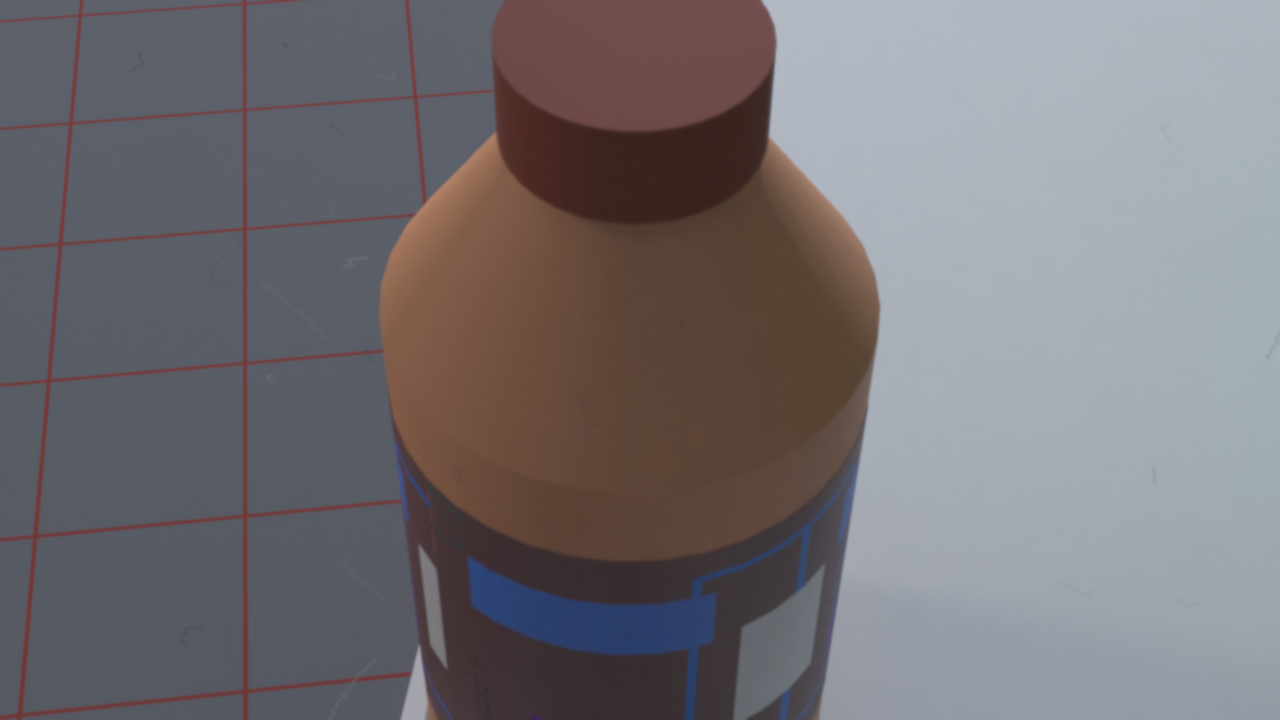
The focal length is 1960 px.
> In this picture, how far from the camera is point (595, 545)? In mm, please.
223
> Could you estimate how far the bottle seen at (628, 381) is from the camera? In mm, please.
212
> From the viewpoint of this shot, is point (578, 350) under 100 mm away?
Nope
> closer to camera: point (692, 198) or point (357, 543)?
point (692, 198)
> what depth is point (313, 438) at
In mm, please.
338
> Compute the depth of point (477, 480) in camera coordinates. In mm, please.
223
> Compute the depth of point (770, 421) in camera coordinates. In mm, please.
218
